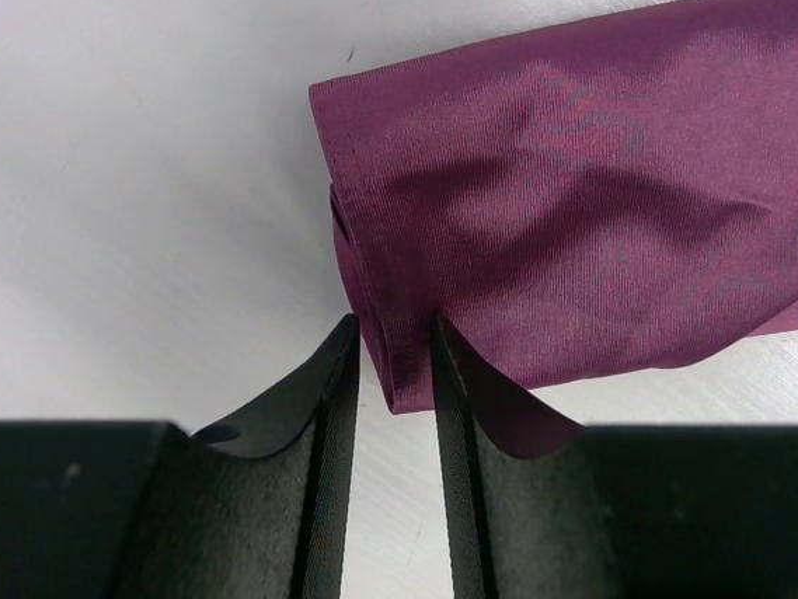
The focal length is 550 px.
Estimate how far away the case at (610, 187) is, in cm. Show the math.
Actual span ≈ 8.8 cm
Edges: (577, 23), (647, 368)
Apparent span = sqrt((647 - 577)^2 + (368 - 23)^2) = 352 px
Distance = focal length * actual span / apparent span = 550 * 8.8 / 352 = 13.8 cm
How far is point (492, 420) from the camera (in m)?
0.08
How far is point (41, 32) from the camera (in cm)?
13.7
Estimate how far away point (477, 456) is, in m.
0.07
